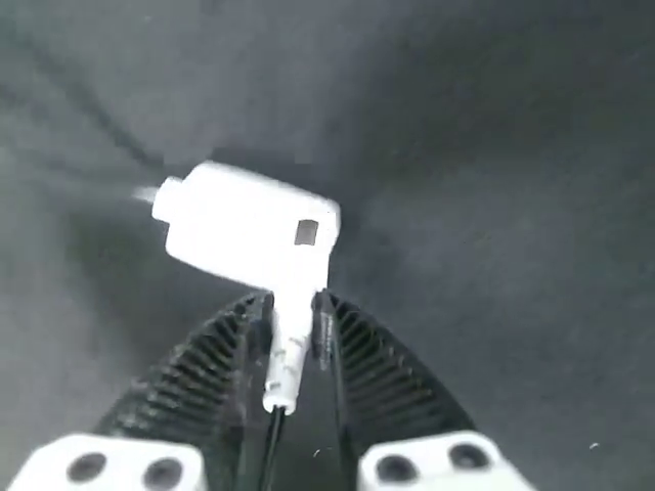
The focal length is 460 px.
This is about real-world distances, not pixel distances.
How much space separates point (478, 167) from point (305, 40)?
66 millimetres

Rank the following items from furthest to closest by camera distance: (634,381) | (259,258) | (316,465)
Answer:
(316,465) → (634,381) → (259,258)

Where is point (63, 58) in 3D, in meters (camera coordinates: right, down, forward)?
(-0.082, -0.057, 0.148)

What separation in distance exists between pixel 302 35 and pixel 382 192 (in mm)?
55

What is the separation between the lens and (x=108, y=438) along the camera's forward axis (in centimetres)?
7.7

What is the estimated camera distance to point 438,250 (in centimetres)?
16.3

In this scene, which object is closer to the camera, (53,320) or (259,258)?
(259,258)

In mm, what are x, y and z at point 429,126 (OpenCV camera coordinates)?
(33, -35, 144)

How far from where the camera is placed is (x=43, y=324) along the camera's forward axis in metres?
0.199

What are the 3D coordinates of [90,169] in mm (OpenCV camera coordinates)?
(-81, -25, 164)

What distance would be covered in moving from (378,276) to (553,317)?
6.5 centimetres

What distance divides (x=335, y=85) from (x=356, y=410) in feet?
0.315

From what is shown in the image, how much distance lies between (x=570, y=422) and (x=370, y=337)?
0.435 feet

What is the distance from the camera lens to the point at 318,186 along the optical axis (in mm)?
157

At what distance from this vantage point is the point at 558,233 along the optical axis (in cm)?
15.5

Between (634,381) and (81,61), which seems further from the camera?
(634,381)

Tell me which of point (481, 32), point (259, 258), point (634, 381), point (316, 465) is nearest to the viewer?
point (481, 32)

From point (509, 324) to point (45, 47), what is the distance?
184 mm

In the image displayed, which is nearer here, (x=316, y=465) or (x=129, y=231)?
(x=129, y=231)

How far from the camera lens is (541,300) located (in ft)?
0.549

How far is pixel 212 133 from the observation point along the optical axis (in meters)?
0.153

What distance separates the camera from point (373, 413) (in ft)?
0.288

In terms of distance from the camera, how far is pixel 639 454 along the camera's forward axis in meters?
0.195
